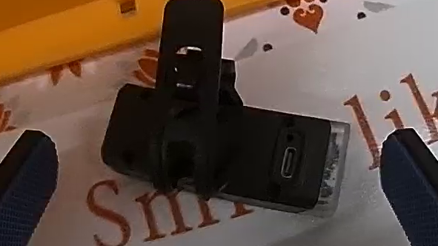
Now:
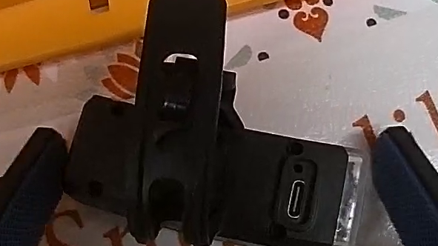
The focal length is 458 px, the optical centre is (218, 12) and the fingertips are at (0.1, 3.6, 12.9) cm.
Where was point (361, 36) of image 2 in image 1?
[352, 28]
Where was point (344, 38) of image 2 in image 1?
[337, 30]
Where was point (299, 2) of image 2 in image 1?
[298, 0]
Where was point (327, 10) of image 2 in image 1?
[322, 6]
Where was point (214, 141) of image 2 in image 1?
[215, 118]
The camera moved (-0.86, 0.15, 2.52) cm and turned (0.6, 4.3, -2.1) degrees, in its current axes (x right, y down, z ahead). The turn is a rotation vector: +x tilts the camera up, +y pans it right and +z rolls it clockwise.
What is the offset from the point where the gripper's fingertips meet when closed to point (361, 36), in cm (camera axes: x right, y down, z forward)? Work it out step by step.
Same point in image 1: (352, 28)
Lens distortion: small
Without the rotation = (352, 28) rotated by (-0.6, -4.3, 2.1) degrees = (315, 37)
Parallax in x = 315 - 361 = -46 px
Pixels from centre = 315 - 218 = 97 px
Depth = (focal length * move right - pixels from centre * move ahead) / parallax = (458 * (-0.86) - 97 * 2.52) / (-46) = (-393.88 - 244.44) / (-46) = -638.32 / (-46) = 13.9 cm
Right of the camera ~ 4.5 cm
Down from the camera ~ 0.8 cm
Offset = (right, down, depth) - fingertips = (4.5, 0.8, 13.9) - (0.1, 3.6, 12.9) = (4.4, -2.8, 1.0) cm
Between the fingers? no
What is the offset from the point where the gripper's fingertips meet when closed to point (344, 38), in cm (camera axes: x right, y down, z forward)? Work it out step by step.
Same point in image 1: (337, 30)
Lens distortion: small
Without the rotation = (337, 30) rotated by (-0.6, -4.3, 2.1) degrees = (300, 38)
Parallax in x = 300 - 344 = -44 px
Pixels from centre = 300 - 218 = 82 px
Depth = (focal length * move right - pixels from centre * move ahead) / parallax = (458 * (-0.86) - 82 * 2.52) / (-44) = (-393.88 - 206.64) / (-44) = -600.52 / (-44) = 13.6 cm
Right of the camera = (x - centre x) * depth / focal length = (344 - 218) * 13.6 / 458 = 3.7 cm
Down from the camera = (y - centre y) * depth / focal length = (38 - 12) * 13.6 / 458 = 0.8 cm
Offset = (right, down, depth) - fingertips = (3.7, 0.8, 13.6) - (0.1, 3.6, 12.9) = (3.6, -2.8, 0.7) cm
Between the fingers? no
